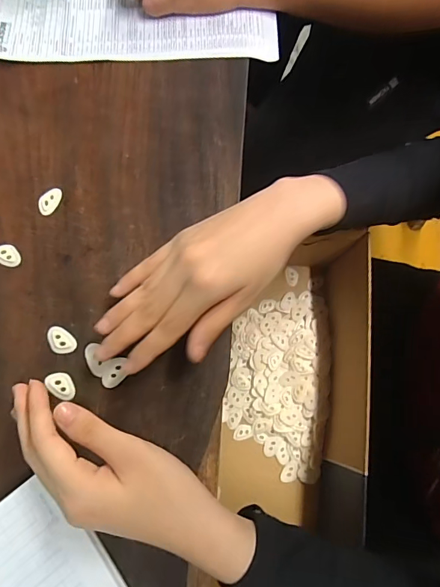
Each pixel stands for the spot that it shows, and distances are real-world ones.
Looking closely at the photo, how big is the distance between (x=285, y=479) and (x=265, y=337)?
0.545 ft

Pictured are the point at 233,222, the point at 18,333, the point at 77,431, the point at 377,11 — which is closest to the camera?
the point at 77,431

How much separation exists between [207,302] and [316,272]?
0.993 ft

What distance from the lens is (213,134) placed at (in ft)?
1.219

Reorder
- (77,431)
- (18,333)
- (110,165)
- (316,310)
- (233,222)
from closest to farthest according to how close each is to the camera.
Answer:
(77,431) < (233,222) < (18,333) < (110,165) < (316,310)

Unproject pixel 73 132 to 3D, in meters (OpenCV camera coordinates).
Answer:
(-0.137, -0.150, 0.376)

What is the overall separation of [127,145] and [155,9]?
0.490 feet

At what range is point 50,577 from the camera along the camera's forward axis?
0.257 m

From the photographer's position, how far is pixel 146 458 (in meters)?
0.250

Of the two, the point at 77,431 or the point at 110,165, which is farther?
the point at 110,165

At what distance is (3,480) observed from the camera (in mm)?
296

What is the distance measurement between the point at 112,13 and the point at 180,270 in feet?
1.039

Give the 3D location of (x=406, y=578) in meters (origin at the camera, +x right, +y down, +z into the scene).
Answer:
(0.139, 0.212, 0.300)

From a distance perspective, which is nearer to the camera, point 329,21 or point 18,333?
point 18,333

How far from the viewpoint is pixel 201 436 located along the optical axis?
30.4 cm

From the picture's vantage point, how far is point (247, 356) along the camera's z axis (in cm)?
50.0

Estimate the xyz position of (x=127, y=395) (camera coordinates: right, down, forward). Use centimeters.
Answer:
(-7.2, 7.9, 31.2)

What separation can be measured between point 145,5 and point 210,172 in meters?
0.191

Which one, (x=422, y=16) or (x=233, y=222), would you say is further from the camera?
(x=422, y=16)

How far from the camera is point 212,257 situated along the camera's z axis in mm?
269

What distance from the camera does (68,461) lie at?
24.2 centimetres

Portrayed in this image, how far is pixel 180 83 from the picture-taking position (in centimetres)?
38.9

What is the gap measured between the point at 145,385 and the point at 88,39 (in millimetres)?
344
